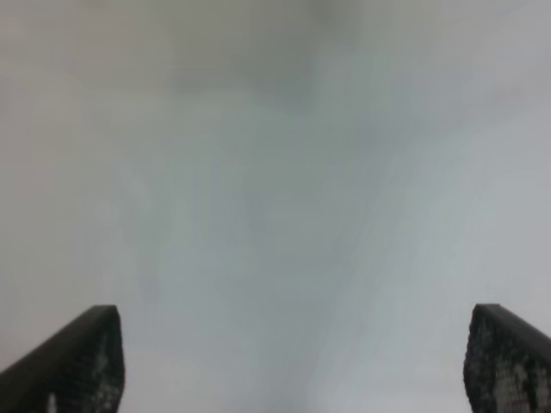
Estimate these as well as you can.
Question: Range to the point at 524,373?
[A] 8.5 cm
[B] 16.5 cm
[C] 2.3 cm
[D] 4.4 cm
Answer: A

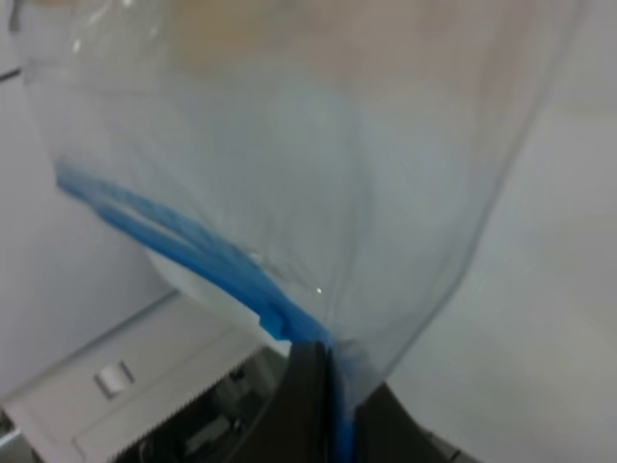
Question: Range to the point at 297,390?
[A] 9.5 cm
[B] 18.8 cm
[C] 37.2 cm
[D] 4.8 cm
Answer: A

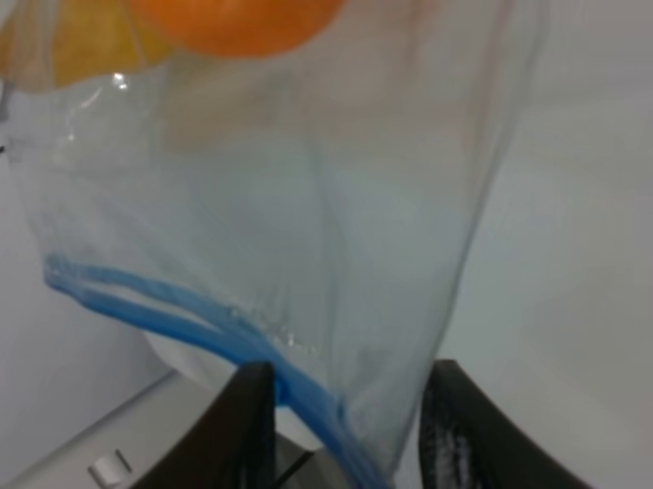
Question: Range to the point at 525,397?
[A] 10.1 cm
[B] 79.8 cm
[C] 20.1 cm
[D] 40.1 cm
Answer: C

